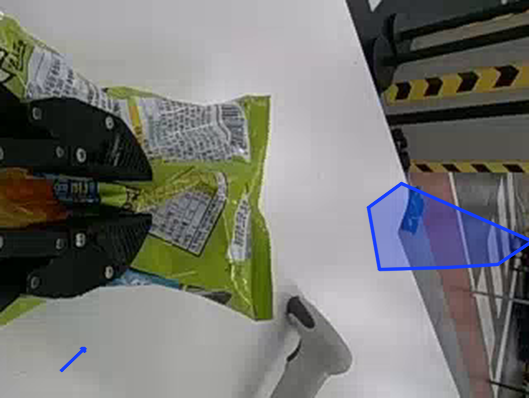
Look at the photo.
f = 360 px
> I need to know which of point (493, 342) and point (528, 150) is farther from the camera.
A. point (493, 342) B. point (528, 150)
A
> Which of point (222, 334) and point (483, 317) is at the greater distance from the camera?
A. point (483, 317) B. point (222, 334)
A
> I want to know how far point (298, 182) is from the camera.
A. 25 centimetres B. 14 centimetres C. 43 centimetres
C
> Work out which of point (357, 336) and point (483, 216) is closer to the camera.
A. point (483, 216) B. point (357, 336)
B
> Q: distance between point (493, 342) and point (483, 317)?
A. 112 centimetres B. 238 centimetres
A
